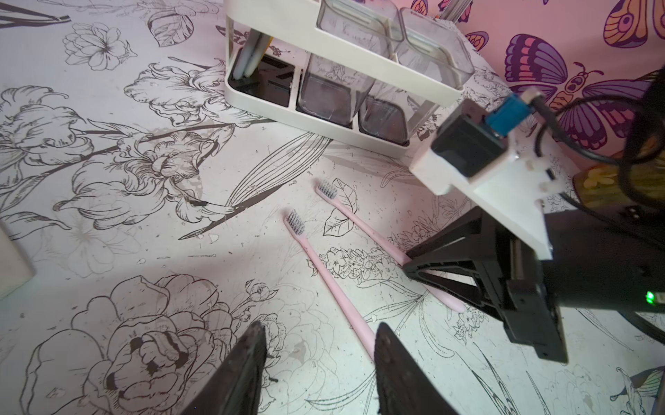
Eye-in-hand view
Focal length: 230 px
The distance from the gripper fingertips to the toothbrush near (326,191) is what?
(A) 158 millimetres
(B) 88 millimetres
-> (A) 158 millimetres
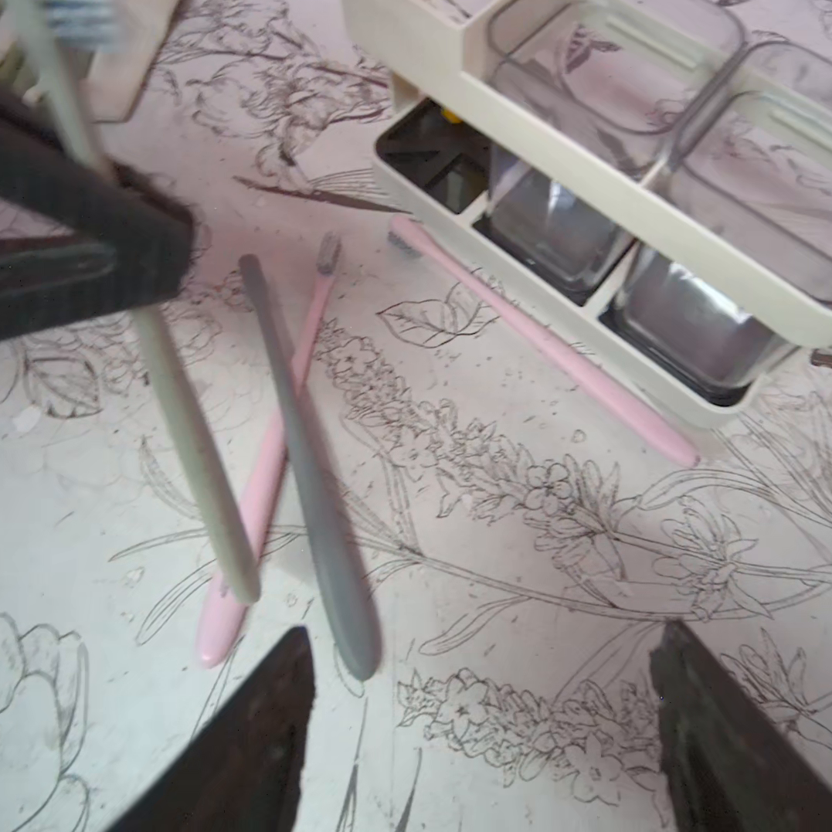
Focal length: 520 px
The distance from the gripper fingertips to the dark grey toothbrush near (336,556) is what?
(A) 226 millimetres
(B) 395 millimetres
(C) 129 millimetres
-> (C) 129 millimetres
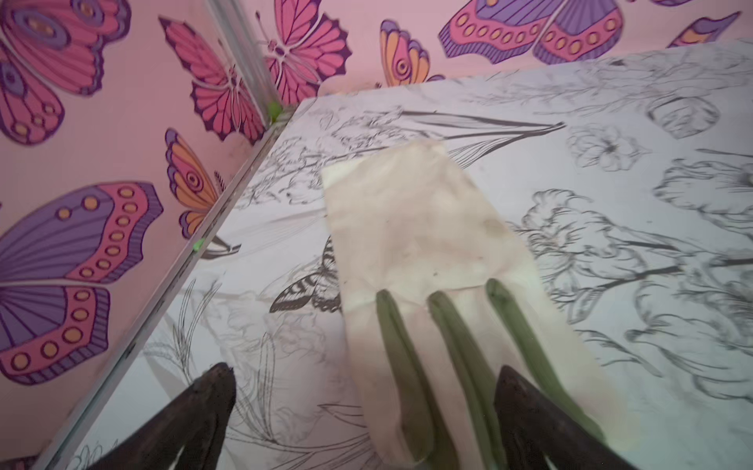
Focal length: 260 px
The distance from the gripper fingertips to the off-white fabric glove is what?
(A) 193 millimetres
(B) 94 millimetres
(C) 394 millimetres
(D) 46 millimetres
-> (B) 94 millimetres
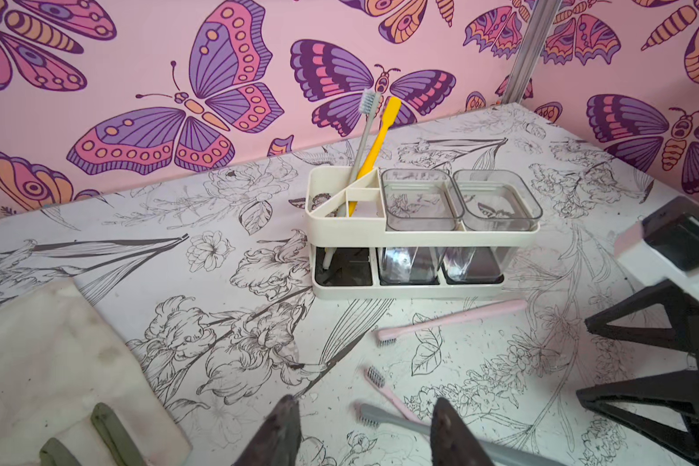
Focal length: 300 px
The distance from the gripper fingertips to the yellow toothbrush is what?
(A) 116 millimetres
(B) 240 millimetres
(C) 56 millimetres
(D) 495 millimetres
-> (B) 240 millimetres
